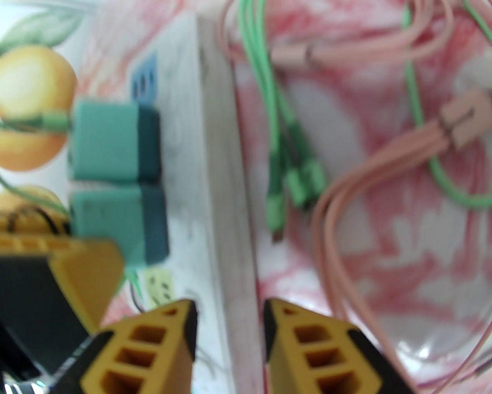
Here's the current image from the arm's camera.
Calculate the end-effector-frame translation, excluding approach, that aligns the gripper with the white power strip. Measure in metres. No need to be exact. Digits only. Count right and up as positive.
(-0.03, 0.08)
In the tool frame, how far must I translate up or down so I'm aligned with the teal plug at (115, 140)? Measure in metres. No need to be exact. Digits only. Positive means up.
0.05
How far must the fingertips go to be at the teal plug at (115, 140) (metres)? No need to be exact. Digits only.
0.09
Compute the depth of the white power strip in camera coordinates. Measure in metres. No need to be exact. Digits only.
0.12
